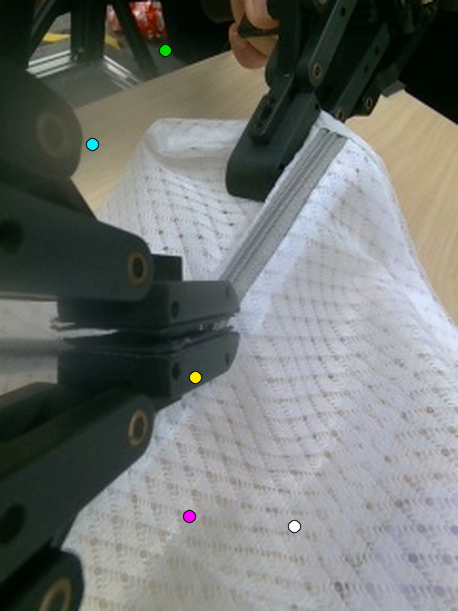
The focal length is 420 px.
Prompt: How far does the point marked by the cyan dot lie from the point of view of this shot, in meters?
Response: 0.222 m

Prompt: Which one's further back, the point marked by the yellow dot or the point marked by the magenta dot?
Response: The point marked by the magenta dot

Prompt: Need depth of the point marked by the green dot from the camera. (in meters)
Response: 1.535 m

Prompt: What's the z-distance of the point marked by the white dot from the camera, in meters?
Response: 0.133 m

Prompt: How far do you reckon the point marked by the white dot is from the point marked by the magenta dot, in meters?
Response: 0.033 m

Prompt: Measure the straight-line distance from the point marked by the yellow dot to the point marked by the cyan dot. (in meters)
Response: 0.184 m

